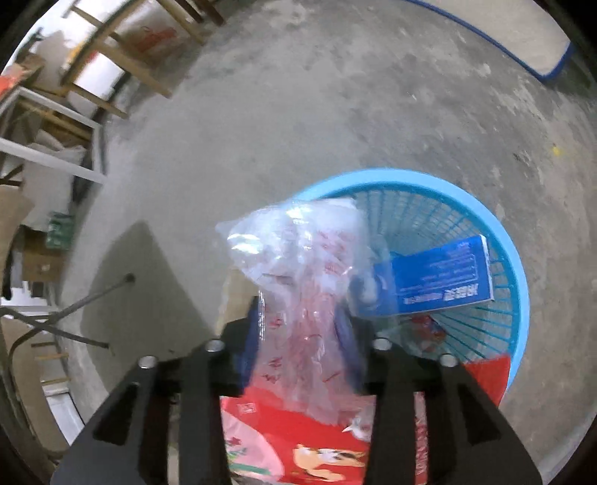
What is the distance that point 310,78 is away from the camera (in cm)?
40.8

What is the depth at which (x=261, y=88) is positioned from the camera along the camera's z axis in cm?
44.6

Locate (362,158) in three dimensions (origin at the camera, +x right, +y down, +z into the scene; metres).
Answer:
(0.114, -0.150, 0.359)

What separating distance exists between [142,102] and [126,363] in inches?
39.08

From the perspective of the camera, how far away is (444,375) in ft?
0.180

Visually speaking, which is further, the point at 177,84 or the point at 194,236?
the point at 177,84

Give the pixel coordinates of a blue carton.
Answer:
(443, 276)

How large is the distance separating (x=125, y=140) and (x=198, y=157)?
517 millimetres

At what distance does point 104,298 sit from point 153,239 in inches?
15.26

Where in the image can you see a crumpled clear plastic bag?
[298, 261]

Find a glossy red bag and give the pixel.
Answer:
(298, 440)

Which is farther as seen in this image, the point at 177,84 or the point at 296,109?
the point at 177,84

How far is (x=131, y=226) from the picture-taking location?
1.810 ft

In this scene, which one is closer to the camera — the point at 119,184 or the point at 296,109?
the point at 296,109

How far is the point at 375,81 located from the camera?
0.362 metres

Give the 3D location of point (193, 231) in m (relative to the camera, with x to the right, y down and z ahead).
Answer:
(-0.220, -0.034, 0.460)

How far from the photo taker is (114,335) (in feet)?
1.839

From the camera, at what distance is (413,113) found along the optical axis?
13.14 inches

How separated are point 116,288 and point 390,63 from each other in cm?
97.2

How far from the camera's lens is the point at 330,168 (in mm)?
376
